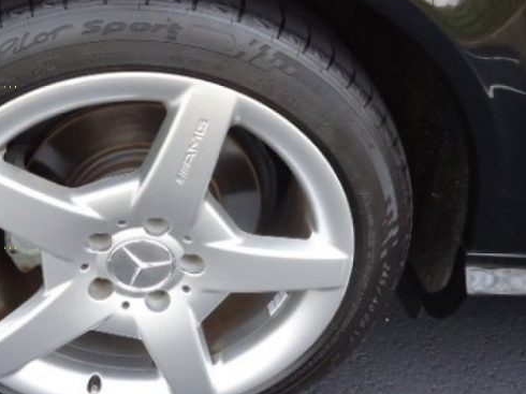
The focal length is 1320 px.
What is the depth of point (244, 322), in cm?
163.3
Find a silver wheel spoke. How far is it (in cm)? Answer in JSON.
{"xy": [17, 201], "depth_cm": 144.9}
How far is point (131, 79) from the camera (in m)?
1.395
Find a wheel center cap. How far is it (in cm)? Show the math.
Position in the image: (141, 264)
Opposite edges: (106, 266), (173, 263)
Span in pixels = √((173 - 106)² + (266 - 263)²) = 67 px
True span ≈ 7.5 cm
Depth = focal length × true span / span in pixels = 1320 × 7.5 / 67 = 147.8 cm
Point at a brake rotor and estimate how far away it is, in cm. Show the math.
Position in the image: (128, 151)
Opposite edges: (27, 156), (274, 171)
Span in pixels = √((274 - 27)² + (171 - 156)²) = 247 px
True span ≈ 29.5 cm
Depth = focal length × true span / span in pixels = 1320 × 29.5 / 247 = 157.7 cm
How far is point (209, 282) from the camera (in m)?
1.522
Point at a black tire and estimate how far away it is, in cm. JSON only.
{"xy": [105, 41], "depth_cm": 137.5}
